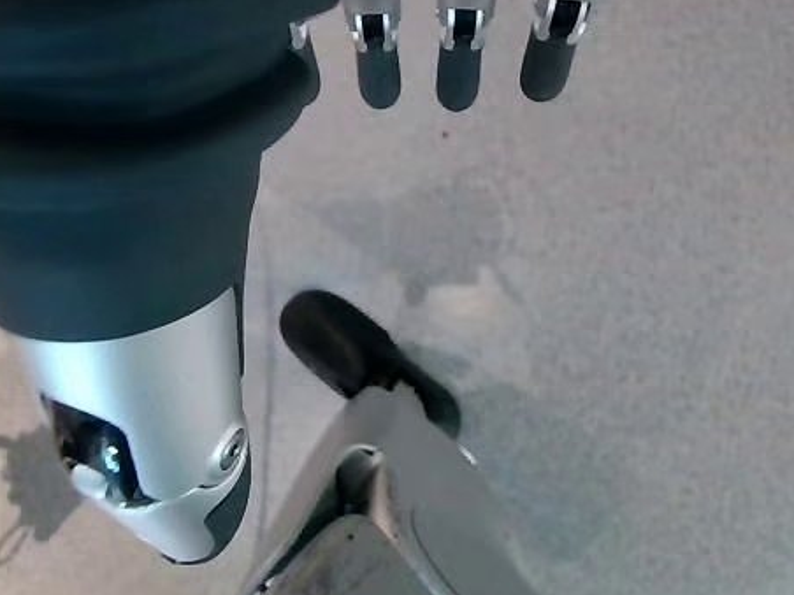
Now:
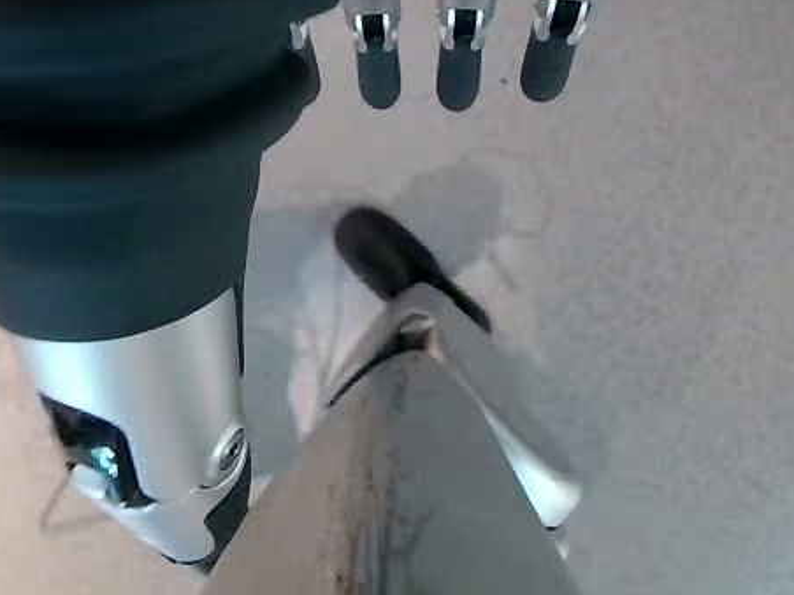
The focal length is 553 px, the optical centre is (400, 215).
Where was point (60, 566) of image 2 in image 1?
out of view
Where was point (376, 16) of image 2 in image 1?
on the gripper
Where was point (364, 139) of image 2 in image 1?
[304, 213]
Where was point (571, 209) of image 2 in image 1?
[533, 263]
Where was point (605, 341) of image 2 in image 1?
[588, 404]
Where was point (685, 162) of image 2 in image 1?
[645, 200]
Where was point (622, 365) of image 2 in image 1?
[610, 429]
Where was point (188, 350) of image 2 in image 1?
on the gripper
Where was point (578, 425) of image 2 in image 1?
[572, 503]
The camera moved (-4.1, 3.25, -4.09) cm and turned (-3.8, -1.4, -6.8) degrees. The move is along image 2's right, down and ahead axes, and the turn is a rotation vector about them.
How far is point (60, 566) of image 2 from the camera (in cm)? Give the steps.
Match in image 1: out of view, so can't triangulate
Estimated depth ~ 58.6 cm
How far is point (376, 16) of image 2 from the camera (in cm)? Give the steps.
Match in image 1: it moves with the camera, so can't triangulate
Estimated depth ~ 16.4 cm
